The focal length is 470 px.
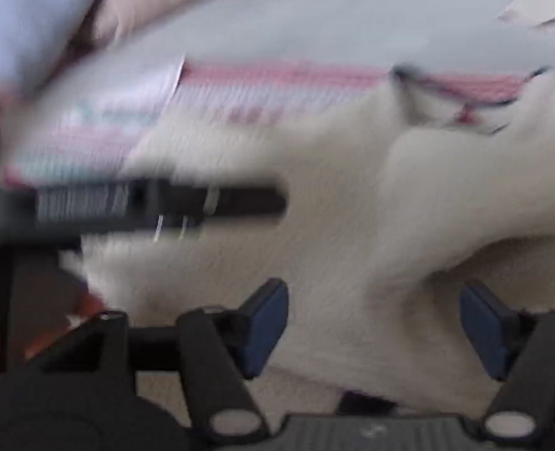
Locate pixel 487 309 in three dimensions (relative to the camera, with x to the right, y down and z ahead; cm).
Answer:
(4.9, 2.1, 10.3)

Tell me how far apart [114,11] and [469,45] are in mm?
766

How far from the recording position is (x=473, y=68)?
0.472 meters

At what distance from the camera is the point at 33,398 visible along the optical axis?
0.064 m

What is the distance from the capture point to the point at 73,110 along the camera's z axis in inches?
26.14

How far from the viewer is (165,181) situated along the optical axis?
6.06 inches

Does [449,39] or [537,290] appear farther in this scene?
[449,39]

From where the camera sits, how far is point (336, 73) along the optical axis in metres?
0.530

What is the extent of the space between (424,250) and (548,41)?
1.592 ft

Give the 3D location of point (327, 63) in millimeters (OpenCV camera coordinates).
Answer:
(59, -205, 570)

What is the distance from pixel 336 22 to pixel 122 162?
0.432 m

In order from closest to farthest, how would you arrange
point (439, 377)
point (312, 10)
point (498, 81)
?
point (439, 377), point (498, 81), point (312, 10)

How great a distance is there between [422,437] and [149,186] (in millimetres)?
120

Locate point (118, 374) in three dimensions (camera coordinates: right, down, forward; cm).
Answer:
(-2.9, 2.6, 7.6)

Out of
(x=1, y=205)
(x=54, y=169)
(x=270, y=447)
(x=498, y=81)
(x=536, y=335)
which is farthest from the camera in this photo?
(x=54, y=169)

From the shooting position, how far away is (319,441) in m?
0.057

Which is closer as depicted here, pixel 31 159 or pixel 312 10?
pixel 31 159

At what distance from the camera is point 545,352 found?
7.1 centimetres

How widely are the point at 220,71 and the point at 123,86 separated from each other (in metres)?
0.164

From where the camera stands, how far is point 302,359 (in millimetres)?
239

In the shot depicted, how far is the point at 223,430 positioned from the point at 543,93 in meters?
0.325

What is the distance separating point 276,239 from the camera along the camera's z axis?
0.290 m

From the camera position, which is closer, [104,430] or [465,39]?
[104,430]
